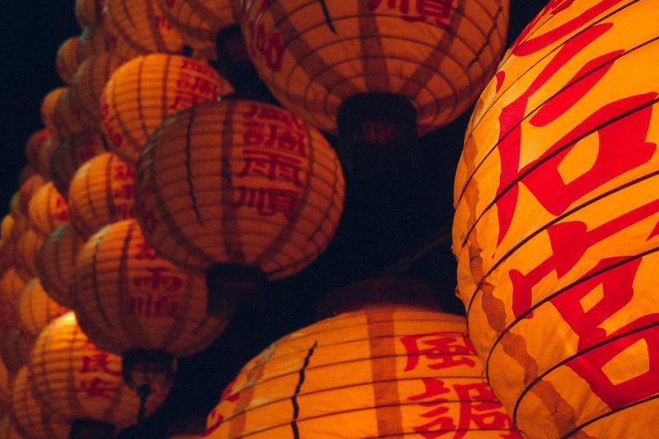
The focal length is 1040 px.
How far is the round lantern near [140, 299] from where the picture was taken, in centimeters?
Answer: 207.5 cm.
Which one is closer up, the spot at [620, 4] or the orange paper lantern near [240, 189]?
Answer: The spot at [620, 4].
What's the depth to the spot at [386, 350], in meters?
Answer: 1.340 m.
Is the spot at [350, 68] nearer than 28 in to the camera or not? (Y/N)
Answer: N.
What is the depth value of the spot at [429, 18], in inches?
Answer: 57.5 in.
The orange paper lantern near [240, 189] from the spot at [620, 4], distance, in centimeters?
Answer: 93.4 cm.
